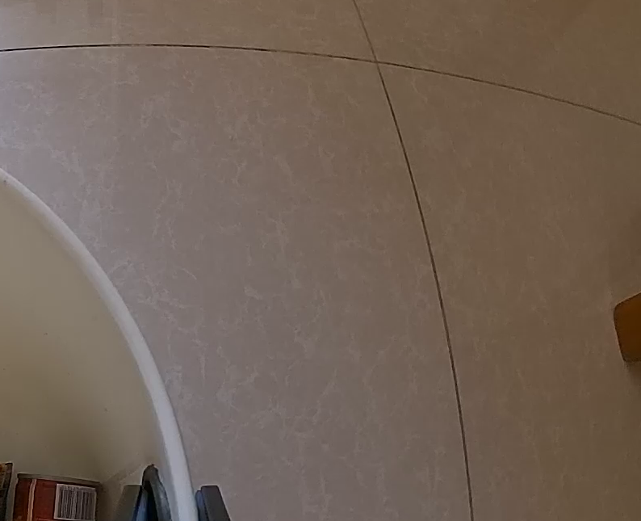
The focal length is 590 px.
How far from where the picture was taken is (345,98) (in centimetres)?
44.6

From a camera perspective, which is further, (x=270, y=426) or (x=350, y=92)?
(x=350, y=92)

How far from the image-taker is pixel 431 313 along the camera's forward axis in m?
0.387

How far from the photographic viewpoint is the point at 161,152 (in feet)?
1.202

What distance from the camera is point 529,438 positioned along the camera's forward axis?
0.382m

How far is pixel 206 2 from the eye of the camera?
1.457 ft

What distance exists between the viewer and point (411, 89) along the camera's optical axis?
1.575 ft

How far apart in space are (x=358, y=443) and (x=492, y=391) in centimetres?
10.9

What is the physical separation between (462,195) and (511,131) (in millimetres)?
109

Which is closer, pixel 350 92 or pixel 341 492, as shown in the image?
pixel 341 492

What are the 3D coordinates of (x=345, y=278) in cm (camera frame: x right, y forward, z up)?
(1.6, 37.3, -1.1)

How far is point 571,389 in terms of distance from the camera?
0.415 m

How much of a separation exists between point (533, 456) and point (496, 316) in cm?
9.7

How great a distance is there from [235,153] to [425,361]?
0.574 ft

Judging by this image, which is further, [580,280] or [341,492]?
[580,280]

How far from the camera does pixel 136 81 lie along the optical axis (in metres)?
0.386

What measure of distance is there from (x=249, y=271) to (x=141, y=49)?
18.3 cm

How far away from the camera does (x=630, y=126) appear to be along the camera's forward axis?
61.1cm

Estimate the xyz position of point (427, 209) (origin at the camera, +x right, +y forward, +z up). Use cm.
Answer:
(7.6, 42.5, 3.7)

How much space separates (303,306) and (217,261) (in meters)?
0.056

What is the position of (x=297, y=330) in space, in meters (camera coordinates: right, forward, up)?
(-0.013, 0.344, -0.040)
